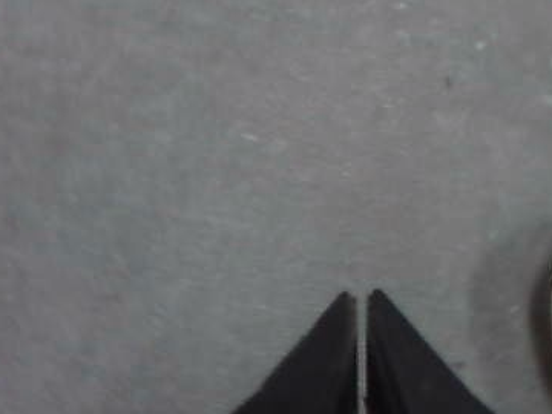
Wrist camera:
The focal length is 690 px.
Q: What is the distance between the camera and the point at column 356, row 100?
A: 17 inches, roughly.
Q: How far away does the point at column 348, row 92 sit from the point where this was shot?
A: Roughly 17 inches from the viewpoint.
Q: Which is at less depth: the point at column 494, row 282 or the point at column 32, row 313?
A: Pretty sure it's the point at column 32, row 313.
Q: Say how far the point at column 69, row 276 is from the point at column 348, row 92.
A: Approximately 9 inches.
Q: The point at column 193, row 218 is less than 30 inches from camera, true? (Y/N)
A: Y
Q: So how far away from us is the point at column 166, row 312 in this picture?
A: It's roughly 11 inches from the lens.
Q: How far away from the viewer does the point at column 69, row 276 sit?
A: Depth: 11 inches.
